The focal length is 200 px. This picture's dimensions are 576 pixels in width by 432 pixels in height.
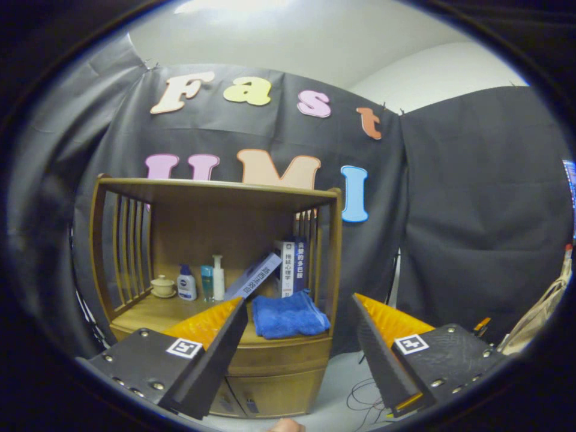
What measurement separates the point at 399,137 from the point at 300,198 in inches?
44.99

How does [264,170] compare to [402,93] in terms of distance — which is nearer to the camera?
[264,170]

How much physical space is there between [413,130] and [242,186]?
4.283ft

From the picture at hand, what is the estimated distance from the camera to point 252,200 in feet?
1.678

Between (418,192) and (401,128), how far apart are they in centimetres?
62.2

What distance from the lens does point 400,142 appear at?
109.3 cm

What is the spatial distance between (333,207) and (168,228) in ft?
1.913

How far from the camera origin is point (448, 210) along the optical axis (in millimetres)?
746

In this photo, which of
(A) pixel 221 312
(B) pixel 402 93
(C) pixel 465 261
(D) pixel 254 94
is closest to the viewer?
(A) pixel 221 312

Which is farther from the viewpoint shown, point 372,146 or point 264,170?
point 372,146

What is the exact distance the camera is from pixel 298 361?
334 millimetres

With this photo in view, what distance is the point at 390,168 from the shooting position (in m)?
1.005

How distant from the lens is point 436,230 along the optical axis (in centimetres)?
79.3

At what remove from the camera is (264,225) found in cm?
72.7

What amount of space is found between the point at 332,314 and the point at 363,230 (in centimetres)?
60.6

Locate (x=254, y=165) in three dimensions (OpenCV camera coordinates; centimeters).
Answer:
(-13.5, -23.1, 76.1)

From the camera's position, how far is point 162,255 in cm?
60.9

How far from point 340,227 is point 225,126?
688mm

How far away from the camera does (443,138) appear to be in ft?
2.614

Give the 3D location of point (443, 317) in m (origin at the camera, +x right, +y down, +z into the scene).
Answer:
(0.777, 0.581, 0.623)

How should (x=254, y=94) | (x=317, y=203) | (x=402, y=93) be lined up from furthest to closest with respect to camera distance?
(x=402, y=93) > (x=254, y=94) > (x=317, y=203)

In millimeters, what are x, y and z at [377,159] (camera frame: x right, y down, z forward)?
(503, -372, 994)

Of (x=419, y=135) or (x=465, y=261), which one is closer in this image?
(x=465, y=261)
